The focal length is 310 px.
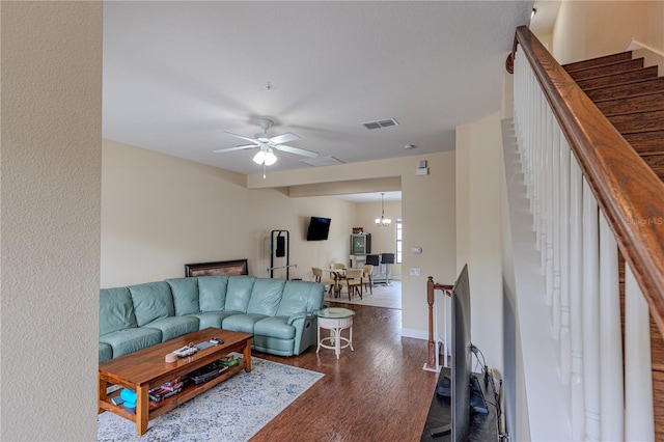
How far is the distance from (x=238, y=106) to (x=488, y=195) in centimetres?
279

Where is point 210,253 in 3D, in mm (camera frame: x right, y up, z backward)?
(-2215, -594, -5660)

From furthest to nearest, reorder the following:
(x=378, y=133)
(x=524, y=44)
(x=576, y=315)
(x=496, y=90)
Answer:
(x=378, y=133)
(x=496, y=90)
(x=524, y=44)
(x=576, y=315)

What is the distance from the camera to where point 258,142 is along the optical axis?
3.31 meters

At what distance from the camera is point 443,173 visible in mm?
4805

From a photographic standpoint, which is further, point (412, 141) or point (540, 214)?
point (412, 141)

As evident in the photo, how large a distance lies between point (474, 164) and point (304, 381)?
3076 millimetres

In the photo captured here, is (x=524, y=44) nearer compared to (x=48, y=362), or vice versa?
(x=48, y=362)

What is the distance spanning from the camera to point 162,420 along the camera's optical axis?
8.71 ft

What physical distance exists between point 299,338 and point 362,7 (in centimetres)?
359

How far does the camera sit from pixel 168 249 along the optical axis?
16.3ft

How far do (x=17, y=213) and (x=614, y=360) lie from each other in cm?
136

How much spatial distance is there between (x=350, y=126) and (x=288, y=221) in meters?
4.43

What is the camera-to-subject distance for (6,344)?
732 millimetres

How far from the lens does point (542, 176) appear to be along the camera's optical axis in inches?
47.8

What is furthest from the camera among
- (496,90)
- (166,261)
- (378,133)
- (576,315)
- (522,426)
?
(166,261)

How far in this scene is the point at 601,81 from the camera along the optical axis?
2135mm

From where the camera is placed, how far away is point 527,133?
62.9 inches

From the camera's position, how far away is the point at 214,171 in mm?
5805

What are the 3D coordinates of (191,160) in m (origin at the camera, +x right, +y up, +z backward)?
(-2.40, 1.04, -5.32)

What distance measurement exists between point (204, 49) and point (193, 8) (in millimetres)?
384

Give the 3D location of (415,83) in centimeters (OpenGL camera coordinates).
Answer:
(71, 116, -263)

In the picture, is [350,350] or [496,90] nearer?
[496,90]
